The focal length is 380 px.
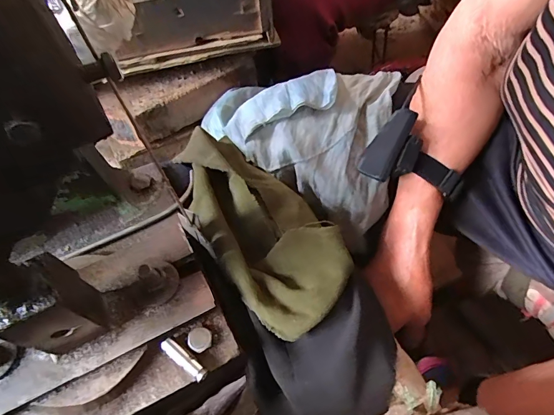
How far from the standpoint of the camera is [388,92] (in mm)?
403

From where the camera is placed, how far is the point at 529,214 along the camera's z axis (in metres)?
0.341

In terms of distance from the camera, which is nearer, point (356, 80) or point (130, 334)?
point (130, 334)

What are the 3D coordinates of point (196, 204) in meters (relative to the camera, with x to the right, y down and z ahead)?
(-0.076, -0.003, 0.356)

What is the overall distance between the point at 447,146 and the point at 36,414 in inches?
16.08

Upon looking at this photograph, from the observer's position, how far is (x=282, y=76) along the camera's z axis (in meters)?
0.655

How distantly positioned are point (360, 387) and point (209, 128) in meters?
0.353

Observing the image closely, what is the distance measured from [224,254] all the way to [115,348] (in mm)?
109

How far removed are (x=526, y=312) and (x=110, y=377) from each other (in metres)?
0.493

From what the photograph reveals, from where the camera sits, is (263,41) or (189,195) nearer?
(189,195)

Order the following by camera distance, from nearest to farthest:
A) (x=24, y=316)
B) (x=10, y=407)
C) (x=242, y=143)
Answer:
(x=24, y=316) < (x=10, y=407) < (x=242, y=143)

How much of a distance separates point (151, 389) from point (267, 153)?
0.245 m

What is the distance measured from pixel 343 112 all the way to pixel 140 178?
0.220m

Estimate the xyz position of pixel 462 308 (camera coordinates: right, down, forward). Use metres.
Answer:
(0.326, 0.178, 0.658)

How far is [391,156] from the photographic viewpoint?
0.349 meters

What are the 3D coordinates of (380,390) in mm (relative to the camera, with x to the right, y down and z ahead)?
(82, 144, 295)

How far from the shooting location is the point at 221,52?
1.586 feet

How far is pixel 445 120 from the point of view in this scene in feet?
1.165

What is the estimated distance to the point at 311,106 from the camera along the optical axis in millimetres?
395

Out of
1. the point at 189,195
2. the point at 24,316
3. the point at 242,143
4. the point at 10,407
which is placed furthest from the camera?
the point at 242,143

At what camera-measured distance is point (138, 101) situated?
489mm

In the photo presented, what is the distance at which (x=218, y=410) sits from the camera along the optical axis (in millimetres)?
466

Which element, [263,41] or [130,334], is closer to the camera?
[130,334]
